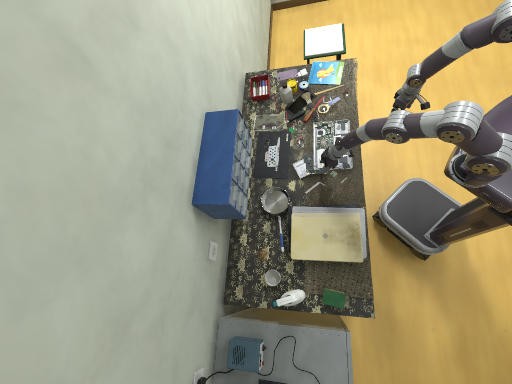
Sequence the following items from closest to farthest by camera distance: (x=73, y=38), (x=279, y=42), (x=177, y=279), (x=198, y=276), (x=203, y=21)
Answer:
(x=73, y=38)
(x=177, y=279)
(x=198, y=276)
(x=203, y=21)
(x=279, y=42)

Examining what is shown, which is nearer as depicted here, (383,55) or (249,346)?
(249,346)

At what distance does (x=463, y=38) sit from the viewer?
0.753m

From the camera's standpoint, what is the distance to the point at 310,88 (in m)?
1.575

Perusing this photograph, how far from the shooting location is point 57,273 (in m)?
0.487

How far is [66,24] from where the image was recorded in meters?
0.515

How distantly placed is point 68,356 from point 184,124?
0.754m

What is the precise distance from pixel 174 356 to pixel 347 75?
1.673 meters

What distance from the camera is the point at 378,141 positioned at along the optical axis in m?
2.149

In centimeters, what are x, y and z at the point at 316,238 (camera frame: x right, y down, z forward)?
(28.6, 22.0, 119.0)

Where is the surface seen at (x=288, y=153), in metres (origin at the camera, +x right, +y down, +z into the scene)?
(0.187, -0.222, 1.453)

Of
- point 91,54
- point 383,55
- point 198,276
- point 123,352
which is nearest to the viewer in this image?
point 91,54

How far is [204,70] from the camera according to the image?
1149 mm

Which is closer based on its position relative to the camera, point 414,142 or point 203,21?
point 203,21

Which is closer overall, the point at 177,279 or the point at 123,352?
the point at 123,352

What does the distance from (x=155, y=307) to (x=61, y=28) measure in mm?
738

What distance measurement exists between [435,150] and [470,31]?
151.5 cm

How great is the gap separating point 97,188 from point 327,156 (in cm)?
94.5

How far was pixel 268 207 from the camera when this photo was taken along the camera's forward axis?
136.3cm

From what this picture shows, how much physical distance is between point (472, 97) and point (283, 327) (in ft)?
7.780

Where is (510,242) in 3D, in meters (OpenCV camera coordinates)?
(1.712, 0.340, 1.695)

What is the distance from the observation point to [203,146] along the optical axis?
1.083m

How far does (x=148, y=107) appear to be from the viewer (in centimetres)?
76.1
